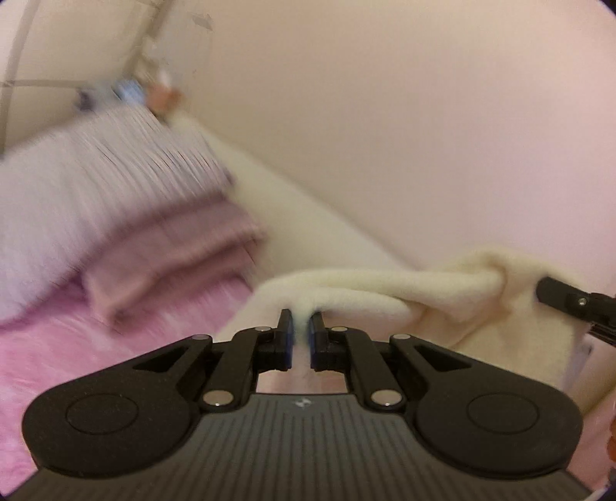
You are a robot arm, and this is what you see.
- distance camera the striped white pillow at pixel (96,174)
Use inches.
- 18.6 inches.
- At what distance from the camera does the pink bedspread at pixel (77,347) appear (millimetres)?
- 406 millimetres.
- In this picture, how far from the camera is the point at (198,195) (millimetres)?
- 614 millimetres.
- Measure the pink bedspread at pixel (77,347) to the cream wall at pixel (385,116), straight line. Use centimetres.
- 95.5 centimetres.
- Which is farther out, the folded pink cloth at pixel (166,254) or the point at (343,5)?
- The point at (343,5).
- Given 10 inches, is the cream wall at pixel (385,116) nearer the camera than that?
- No.
